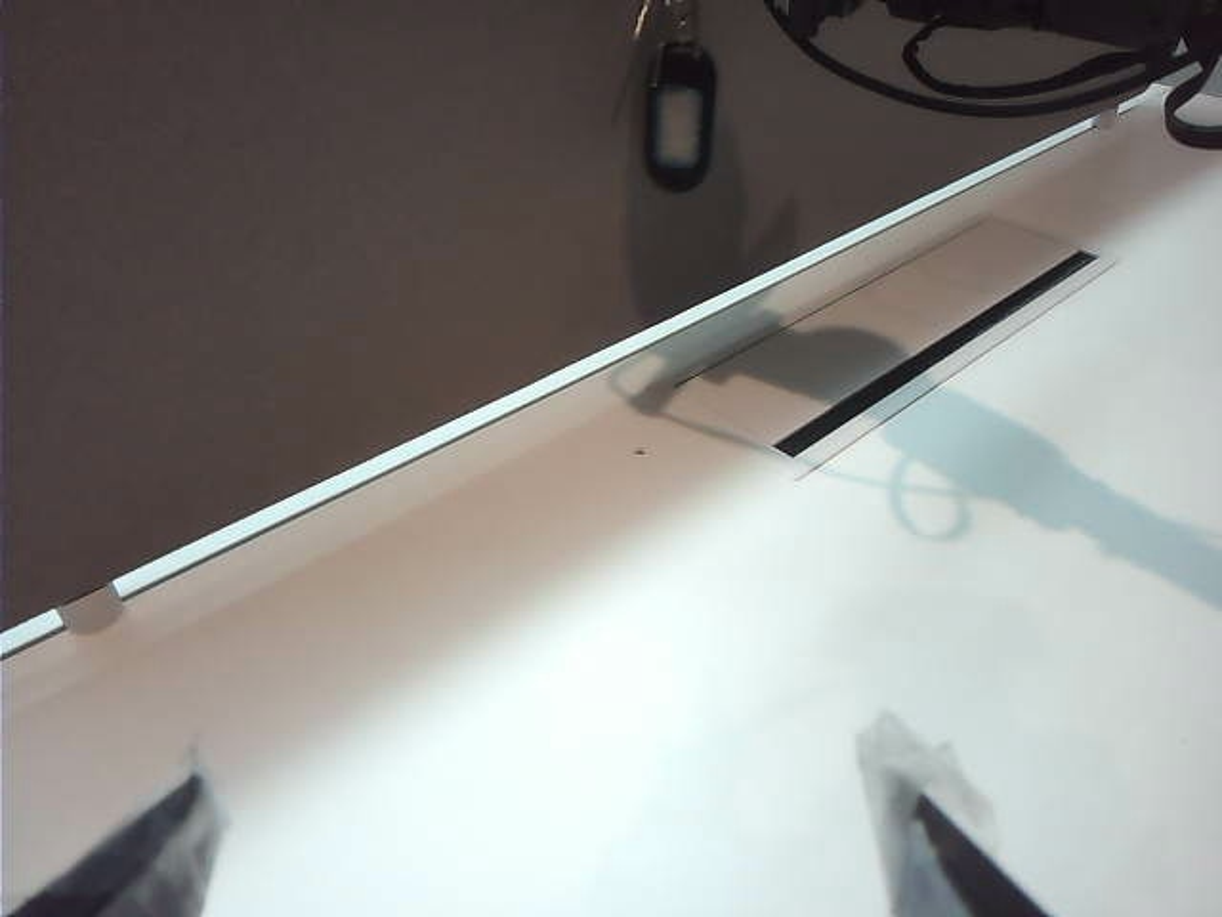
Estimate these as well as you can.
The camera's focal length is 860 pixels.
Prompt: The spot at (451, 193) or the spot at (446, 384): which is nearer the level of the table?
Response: The spot at (446, 384).

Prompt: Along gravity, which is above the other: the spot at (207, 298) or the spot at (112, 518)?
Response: The spot at (207, 298).

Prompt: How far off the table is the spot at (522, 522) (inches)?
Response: 0.0 in.

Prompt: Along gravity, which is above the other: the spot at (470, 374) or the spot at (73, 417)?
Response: The spot at (73, 417).

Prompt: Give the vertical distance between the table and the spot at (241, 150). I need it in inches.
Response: 7.3 in.

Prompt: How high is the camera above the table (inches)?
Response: 11.8 in.

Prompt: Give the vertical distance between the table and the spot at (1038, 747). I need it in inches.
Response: 0.0 in.

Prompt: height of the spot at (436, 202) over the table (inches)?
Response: 5.6 in.

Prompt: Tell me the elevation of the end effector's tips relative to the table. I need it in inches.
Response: 8.3 in.

